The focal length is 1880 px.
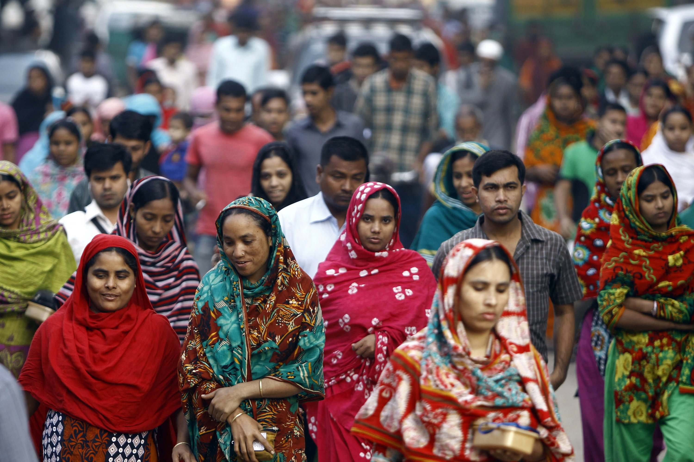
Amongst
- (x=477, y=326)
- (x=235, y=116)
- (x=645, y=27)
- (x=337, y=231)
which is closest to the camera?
(x=477, y=326)

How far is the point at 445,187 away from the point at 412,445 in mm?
4887

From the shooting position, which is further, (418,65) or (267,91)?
(418,65)

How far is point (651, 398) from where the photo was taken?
9320 millimetres

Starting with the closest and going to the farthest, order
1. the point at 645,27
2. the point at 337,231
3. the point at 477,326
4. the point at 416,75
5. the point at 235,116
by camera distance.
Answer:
1. the point at 477,326
2. the point at 337,231
3. the point at 235,116
4. the point at 416,75
5. the point at 645,27

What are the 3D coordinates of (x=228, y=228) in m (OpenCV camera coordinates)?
(-0.50, -0.01, 7.88)

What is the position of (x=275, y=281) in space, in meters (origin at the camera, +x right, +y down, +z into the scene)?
(-0.30, 0.21, 7.91)

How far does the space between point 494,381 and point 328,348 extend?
2624mm

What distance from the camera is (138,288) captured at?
27.8ft

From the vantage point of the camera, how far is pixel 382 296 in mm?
8867

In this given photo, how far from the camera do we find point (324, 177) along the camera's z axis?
35.2 ft

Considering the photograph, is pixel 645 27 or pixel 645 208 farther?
pixel 645 27

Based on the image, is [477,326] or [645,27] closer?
[477,326]

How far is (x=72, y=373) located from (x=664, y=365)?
3013mm

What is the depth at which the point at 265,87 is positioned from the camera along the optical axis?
20.0 meters

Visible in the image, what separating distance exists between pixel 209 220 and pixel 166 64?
13.6 metres

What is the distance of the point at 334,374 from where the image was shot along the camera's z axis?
9008 mm

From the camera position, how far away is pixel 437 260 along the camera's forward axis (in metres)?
9.16

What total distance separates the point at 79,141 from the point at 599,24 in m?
21.6

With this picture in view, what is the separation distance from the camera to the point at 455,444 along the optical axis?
21.2 ft

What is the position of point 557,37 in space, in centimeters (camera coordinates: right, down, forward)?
(397, -365, 3550)

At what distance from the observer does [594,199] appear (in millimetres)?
10758

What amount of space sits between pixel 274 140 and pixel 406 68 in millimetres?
2550
